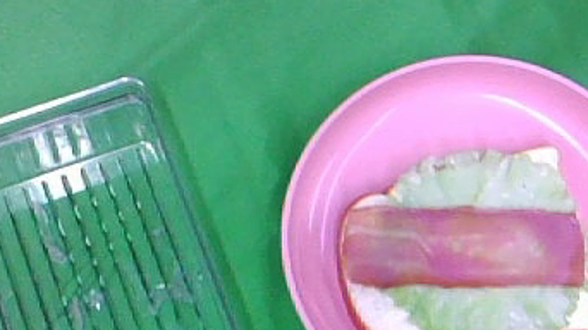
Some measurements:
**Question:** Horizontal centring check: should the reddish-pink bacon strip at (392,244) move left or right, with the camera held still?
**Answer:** left

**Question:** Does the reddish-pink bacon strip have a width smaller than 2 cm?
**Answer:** No

